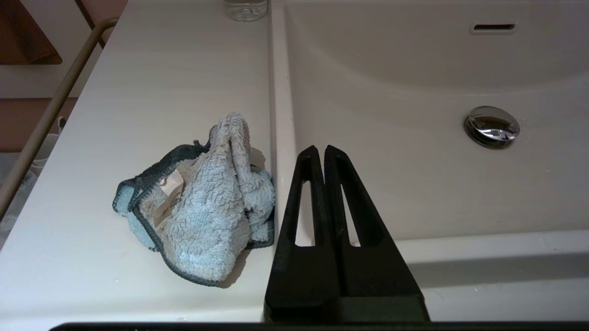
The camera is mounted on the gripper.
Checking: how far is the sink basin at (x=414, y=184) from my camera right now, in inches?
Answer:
13.2 in
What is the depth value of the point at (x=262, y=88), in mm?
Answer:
386 mm
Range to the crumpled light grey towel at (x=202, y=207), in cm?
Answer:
19.3 cm
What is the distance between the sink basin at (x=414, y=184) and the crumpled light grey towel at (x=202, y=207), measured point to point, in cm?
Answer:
24.0 cm
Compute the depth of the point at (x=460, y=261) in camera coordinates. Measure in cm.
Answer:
19.1 cm
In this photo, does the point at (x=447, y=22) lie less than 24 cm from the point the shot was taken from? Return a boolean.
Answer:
False
